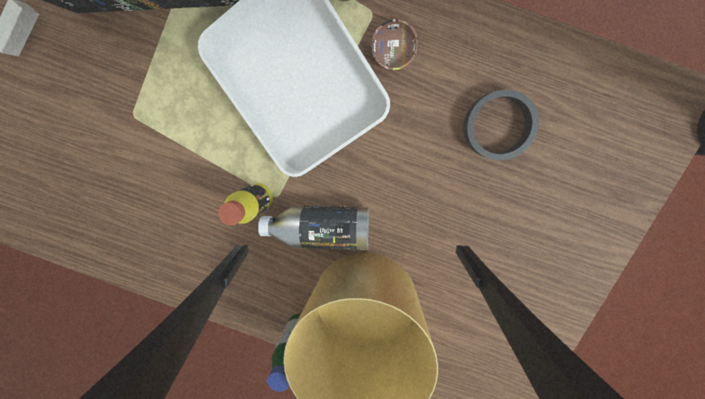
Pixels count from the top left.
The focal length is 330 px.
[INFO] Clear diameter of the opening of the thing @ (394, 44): 57 mm
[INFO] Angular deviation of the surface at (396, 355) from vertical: 3°
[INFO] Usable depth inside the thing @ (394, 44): 15 mm
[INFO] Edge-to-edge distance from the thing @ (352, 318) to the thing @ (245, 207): 131 mm
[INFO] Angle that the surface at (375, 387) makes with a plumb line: 3°
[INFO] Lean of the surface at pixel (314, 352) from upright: 3°
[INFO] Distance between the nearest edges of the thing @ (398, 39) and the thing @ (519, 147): 103 mm
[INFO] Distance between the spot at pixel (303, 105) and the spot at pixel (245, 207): 168 mm
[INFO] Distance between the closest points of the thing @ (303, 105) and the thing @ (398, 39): 12 mm
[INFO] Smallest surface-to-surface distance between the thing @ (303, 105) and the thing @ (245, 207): 46 mm
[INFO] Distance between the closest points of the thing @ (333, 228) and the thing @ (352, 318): 17 mm
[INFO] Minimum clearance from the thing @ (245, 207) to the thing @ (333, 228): 5 mm
